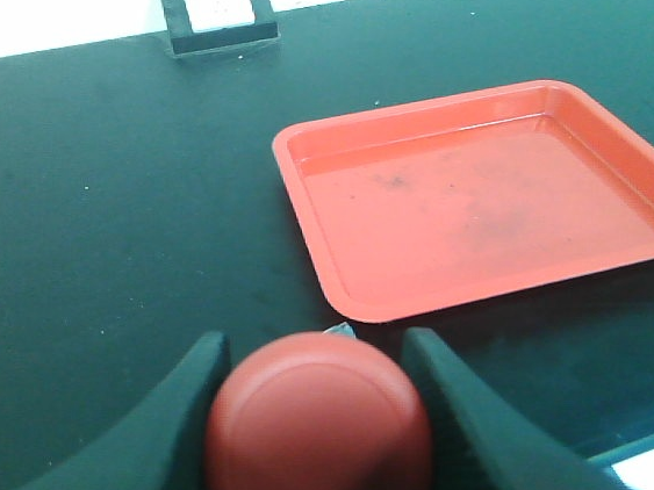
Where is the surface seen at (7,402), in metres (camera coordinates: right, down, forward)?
(-0.220, 0.108, 0.402)

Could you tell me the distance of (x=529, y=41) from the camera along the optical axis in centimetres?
76.8

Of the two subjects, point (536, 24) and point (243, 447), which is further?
point (536, 24)

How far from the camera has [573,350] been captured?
1.361ft

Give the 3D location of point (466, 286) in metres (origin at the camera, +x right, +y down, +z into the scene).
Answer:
(0.101, 0.030, 0.420)

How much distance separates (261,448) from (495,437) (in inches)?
1.40

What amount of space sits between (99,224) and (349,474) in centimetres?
49.4

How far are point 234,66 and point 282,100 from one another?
0.384 ft

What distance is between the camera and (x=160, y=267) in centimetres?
48.9

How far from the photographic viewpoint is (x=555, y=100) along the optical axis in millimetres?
618

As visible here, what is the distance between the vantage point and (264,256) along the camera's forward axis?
0.492 meters

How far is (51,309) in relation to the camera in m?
0.461

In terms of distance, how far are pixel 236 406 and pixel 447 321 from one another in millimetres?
358

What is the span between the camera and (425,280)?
463mm

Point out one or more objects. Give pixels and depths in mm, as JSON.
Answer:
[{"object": "red-capped button", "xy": [317, 432], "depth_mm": 92}]

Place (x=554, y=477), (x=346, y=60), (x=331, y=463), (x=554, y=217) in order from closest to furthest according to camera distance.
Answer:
(x=554, y=477) → (x=331, y=463) → (x=554, y=217) → (x=346, y=60)

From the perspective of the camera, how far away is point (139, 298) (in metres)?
0.465

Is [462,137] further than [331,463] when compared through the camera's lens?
Yes
